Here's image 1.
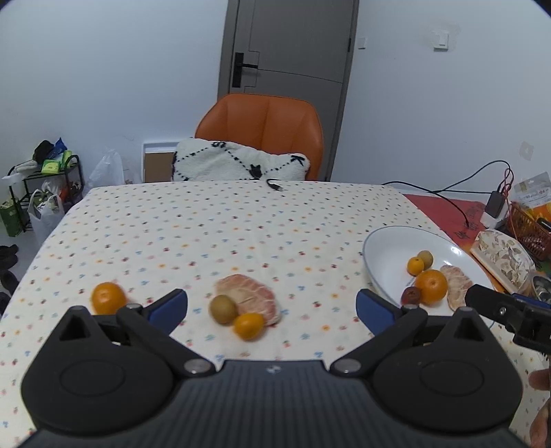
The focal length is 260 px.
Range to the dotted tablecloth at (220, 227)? 36.4 cm.
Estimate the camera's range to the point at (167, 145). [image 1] 149.2 cm.
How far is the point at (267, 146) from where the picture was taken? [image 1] 92.3 cm.
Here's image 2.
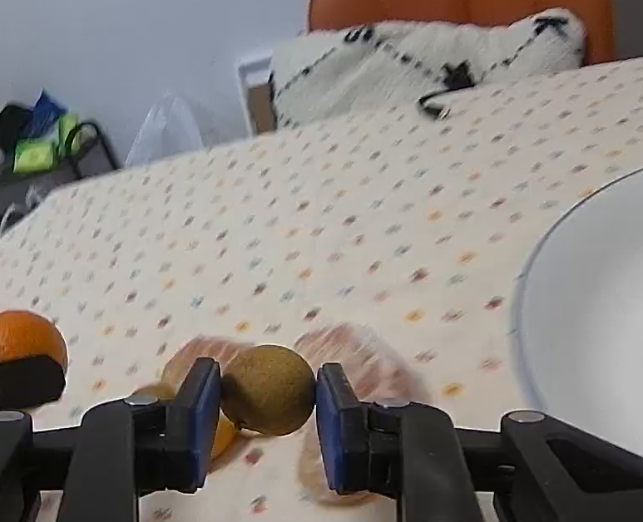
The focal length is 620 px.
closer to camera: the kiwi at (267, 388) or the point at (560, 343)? The kiwi at (267, 388).
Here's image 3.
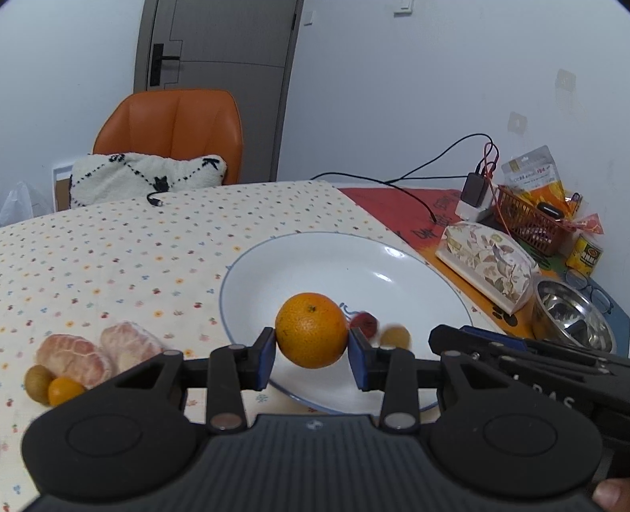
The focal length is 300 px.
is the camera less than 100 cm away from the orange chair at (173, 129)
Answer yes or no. Yes.
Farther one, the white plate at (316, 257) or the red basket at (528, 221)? The red basket.
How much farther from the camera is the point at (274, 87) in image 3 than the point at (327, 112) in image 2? 65.7 cm.
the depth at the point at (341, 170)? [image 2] 43.0 cm.
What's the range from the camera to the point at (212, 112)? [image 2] 166.1 cm.
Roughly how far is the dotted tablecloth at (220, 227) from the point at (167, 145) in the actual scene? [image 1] 139.2 cm.
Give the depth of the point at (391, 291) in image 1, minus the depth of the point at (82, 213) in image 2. -23.4 cm.
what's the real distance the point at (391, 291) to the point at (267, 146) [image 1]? 76.8 cm.
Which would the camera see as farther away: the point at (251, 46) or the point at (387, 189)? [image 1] The point at (251, 46).
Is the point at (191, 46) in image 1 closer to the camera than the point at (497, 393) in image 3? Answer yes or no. No.
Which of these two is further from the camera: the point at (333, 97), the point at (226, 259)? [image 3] The point at (333, 97).
